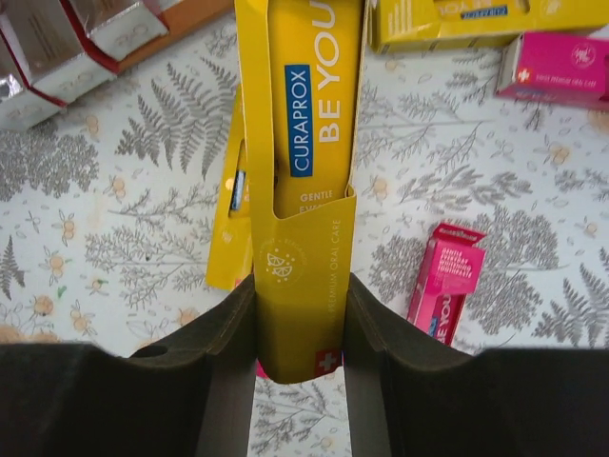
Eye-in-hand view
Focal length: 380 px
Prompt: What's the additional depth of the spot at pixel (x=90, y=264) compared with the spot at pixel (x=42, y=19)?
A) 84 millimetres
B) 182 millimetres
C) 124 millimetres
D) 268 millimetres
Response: A)

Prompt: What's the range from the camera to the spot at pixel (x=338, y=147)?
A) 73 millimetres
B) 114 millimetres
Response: B)

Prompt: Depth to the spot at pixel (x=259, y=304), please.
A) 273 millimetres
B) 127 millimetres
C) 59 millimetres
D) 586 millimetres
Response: B)

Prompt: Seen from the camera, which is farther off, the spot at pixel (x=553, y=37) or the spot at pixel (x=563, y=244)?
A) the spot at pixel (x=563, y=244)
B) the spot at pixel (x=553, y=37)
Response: A)

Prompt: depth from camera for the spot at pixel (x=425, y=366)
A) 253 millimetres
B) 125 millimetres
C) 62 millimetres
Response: C)

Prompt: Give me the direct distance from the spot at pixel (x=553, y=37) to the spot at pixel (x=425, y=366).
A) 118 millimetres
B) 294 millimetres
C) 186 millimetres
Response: B)

